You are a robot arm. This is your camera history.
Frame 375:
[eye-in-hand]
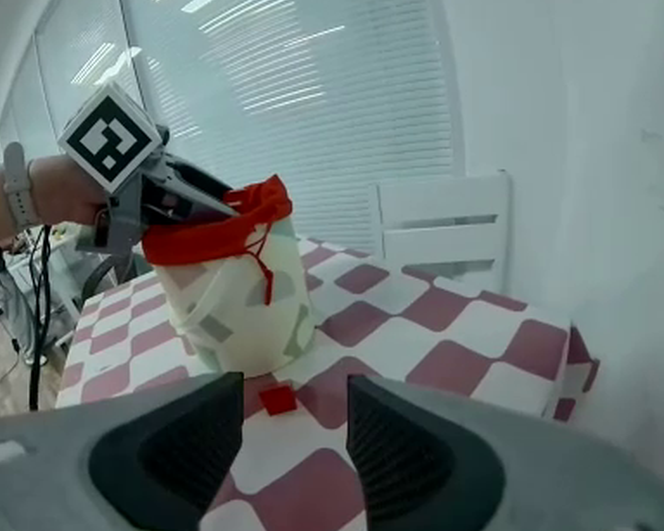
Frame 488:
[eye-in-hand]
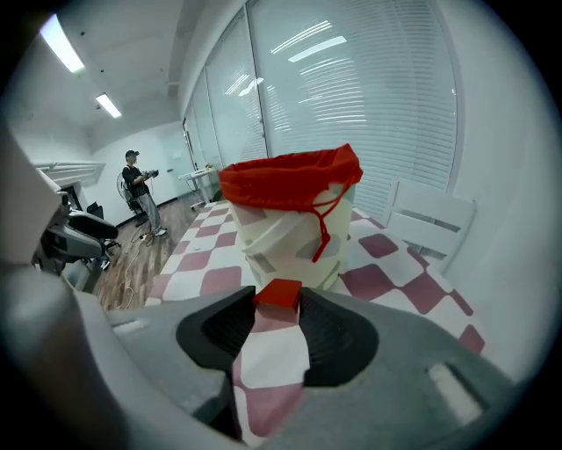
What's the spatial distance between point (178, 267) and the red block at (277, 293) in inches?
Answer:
11.9 inches
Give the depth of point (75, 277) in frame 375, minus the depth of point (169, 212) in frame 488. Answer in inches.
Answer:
-30.2 inches
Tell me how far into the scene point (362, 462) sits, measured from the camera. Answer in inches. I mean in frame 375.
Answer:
4.0 inches
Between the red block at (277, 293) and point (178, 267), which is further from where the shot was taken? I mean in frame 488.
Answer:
Point (178, 267)
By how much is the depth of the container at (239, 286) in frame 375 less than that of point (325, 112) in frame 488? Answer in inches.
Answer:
11.5 inches
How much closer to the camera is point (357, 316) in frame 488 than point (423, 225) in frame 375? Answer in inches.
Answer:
26.4 inches
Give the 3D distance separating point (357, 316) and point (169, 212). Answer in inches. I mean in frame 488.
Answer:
144.4 inches
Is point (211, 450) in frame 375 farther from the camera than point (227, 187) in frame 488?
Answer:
No
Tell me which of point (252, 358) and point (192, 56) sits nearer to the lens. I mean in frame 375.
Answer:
Point (252, 358)
